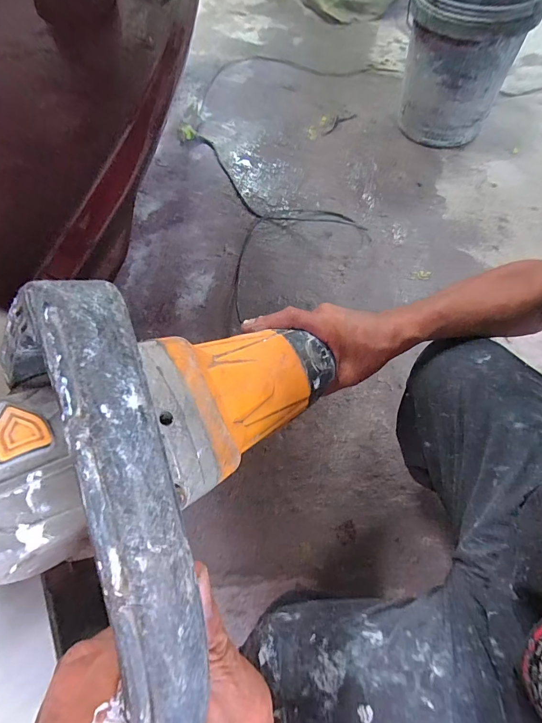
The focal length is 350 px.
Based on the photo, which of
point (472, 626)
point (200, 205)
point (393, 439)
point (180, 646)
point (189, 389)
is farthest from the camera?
point (200, 205)

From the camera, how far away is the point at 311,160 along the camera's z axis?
102.5cm

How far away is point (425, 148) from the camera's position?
3.294 ft

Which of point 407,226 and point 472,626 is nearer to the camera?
point 472,626

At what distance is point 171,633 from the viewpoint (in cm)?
9.2

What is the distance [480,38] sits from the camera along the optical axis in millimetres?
771

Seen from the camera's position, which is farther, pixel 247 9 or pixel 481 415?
pixel 247 9

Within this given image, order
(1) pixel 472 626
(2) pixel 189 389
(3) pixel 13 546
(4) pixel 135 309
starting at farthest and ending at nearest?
1. (4) pixel 135 309
2. (1) pixel 472 626
3. (2) pixel 189 389
4. (3) pixel 13 546

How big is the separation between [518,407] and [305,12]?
1.595 metres

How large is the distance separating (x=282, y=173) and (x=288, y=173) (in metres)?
0.017

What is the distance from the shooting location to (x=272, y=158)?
3.372 ft

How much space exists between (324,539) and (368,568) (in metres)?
0.086

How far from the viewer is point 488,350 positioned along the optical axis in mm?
368

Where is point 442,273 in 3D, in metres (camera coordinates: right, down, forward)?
(0.409, -0.210, 0.823)

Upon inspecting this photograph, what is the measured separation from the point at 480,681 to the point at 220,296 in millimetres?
769

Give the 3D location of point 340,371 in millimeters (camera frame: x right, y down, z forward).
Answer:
(68, 9, 340)

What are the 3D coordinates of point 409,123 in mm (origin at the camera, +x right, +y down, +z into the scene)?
(392, -670, 978)

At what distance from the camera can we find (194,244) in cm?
92.6

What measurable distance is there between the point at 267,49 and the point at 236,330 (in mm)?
1108

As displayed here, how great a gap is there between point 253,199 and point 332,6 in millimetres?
867

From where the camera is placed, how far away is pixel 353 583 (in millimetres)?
591

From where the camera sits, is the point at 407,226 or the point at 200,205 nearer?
the point at 407,226

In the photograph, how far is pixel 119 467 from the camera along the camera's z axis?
94 mm
